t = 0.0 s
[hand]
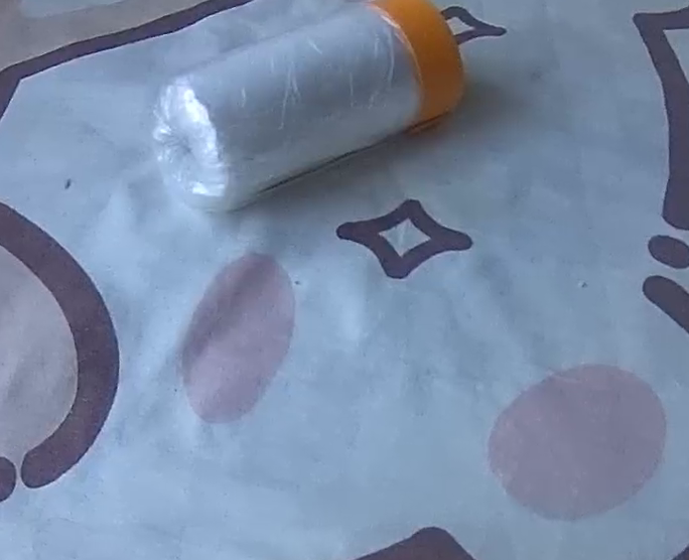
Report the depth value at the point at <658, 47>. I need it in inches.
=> 10.6
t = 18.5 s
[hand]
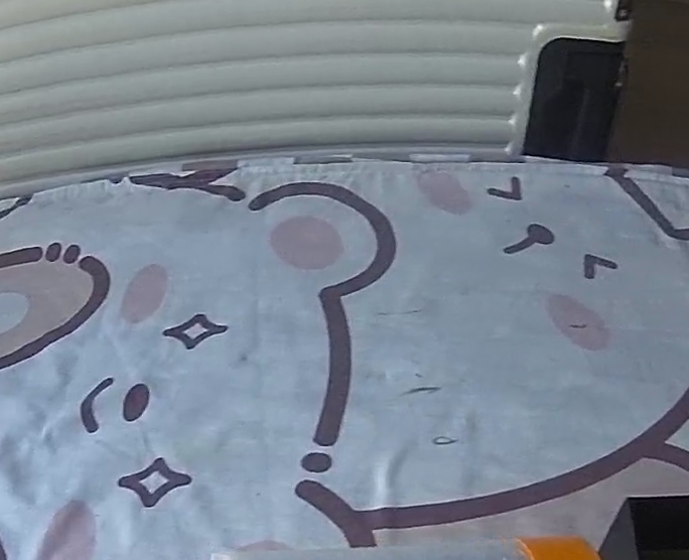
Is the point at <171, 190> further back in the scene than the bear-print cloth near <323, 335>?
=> Yes.
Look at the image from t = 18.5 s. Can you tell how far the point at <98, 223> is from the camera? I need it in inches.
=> 19.8
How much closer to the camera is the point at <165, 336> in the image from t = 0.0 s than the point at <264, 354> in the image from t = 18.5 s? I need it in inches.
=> 8.5
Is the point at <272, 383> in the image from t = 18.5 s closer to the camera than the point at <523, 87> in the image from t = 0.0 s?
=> No.
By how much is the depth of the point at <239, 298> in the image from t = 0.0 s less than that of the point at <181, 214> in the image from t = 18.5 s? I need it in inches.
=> 11.7
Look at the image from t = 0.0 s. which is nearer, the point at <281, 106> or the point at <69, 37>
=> point at <281, 106>
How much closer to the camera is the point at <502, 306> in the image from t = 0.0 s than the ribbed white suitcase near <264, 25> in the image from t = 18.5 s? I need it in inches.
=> 10.7
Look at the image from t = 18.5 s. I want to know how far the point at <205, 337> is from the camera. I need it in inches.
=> 16.9
